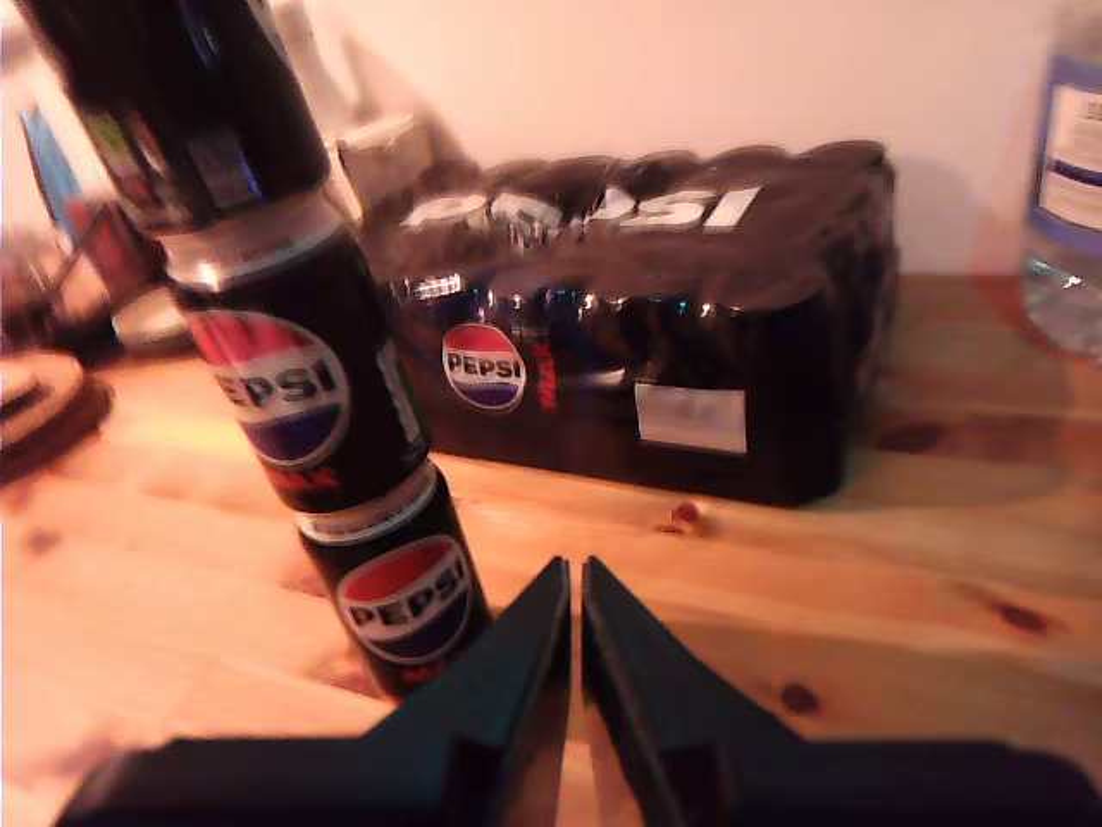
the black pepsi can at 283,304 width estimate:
6 cm
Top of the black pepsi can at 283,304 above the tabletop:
23 cm
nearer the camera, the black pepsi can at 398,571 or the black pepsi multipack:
the black pepsi can
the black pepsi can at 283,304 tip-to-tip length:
11 cm
